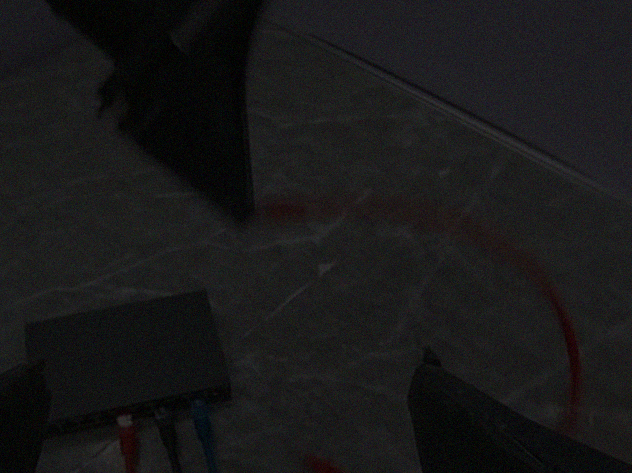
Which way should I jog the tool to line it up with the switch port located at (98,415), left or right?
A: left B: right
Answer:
A
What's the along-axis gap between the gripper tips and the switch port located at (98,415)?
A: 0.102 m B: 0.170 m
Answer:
B
